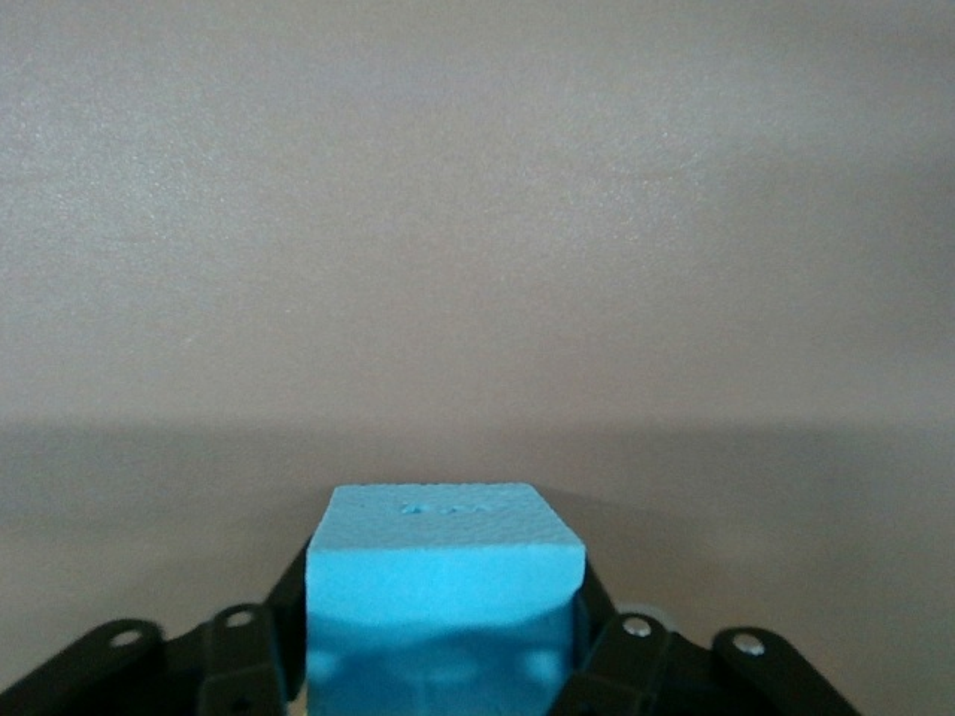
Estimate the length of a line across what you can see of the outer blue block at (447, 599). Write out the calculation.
Physical span ≈ 5.4 cm
Endpoints: (306, 599), (570, 599)
Span in pixels = 570 - 306 = 264 px
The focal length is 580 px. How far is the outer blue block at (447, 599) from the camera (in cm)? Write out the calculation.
Depth = focal length · physical span / span in pixels = 580 · 5.4 / 264 = 11.9 cm
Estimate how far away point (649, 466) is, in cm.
18.0
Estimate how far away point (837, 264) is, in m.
0.180
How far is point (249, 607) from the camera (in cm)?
11.9
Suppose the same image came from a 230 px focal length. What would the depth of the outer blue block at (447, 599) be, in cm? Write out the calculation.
Depth = focal length · physical span / span in pixels = 230 · 5.4 / 264 = 4.7 cm
